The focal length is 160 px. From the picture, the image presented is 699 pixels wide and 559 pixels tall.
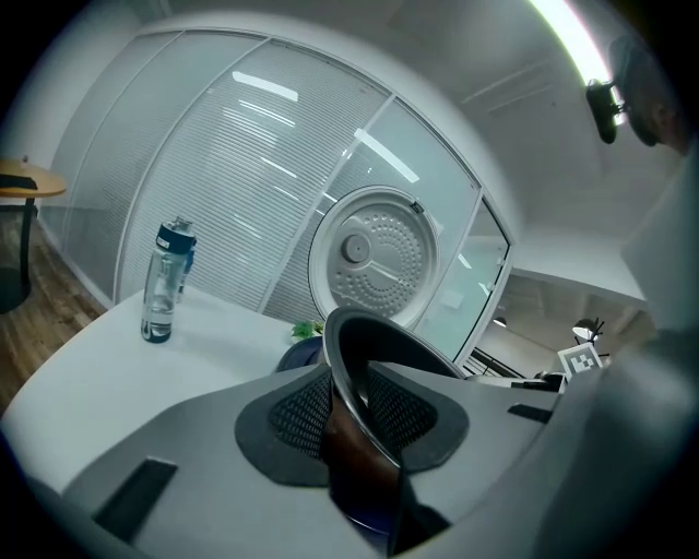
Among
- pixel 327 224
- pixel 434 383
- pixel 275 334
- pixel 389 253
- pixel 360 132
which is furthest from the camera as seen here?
pixel 360 132

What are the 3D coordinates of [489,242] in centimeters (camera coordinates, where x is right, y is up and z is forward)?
(156.3, 42.3, 145.7)

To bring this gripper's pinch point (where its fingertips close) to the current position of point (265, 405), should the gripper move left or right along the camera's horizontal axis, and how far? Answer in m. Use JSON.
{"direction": "left", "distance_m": 0.042}

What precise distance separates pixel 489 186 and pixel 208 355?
2.217 metres

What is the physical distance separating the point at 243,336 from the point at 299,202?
27.69 inches

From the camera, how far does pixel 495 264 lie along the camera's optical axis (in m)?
1.563

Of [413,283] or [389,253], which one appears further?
[413,283]

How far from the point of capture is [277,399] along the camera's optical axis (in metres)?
0.062

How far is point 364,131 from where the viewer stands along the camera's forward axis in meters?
0.810

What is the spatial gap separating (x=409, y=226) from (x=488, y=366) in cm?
215.5

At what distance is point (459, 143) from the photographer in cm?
99.8

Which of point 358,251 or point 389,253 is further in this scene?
point 389,253

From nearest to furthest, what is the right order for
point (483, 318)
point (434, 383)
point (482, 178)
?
point (434, 383) → point (482, 178) → point (483, 318)

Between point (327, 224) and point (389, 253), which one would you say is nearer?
point (327, 224)

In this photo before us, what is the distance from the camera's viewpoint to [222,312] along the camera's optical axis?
45.6 cm

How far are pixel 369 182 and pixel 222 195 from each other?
2.712 feet

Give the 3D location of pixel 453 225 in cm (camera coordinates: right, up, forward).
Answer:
(84.2, 44.3, 113.7)

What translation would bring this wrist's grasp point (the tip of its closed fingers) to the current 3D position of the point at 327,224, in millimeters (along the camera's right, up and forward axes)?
(-35, 129, 102)

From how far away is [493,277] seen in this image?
1.560 meters

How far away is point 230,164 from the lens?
65.7 cm

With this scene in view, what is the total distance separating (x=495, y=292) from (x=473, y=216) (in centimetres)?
96.0

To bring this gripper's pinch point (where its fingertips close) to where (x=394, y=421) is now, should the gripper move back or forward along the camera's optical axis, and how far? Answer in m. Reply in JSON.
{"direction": "back", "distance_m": 0.035}

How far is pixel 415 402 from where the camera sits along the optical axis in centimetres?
6.5

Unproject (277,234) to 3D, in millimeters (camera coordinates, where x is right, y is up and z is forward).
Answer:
(-364, 249, 816)

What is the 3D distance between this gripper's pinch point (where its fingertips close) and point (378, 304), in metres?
0.186

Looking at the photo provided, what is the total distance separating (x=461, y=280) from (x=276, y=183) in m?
1.726

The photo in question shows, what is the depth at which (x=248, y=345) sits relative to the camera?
40.2cm
